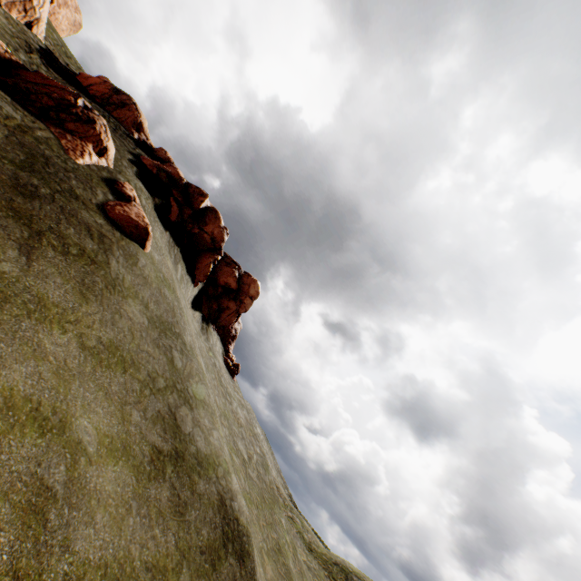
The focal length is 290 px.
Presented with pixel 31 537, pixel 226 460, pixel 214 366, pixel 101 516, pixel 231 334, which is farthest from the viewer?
pixel 231 334

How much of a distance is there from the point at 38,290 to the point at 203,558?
36.5 ft

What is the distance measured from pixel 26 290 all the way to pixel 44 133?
1059 cm

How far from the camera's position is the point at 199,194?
26.8 meters

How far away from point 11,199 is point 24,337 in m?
5.39

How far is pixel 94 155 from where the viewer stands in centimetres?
1678

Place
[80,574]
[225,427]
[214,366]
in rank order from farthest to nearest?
1. [214,366]
2. [225,427]
3. [80,574]

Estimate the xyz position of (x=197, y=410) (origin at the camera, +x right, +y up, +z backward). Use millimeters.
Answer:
(-4935, -6379, -15406)

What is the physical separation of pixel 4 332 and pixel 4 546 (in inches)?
176

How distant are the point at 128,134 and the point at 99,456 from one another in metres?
27.5

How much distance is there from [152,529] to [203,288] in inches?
865

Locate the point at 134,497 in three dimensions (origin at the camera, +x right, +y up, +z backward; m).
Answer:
(-5.00, -6.63, -9.33)

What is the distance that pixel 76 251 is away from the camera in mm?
11250

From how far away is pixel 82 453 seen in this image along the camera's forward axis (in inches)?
312

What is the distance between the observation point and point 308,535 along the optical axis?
38719mm

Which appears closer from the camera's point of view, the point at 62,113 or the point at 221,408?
the point at 62,113

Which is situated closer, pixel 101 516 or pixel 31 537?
pixel 31 537

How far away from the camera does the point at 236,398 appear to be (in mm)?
30531

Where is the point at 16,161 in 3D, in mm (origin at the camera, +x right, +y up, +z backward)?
(-10636, 5027, -11289)

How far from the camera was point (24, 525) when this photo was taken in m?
5.94

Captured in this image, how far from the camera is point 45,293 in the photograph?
9.04 m

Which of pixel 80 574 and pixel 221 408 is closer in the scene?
pixel 80 574

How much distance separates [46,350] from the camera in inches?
324
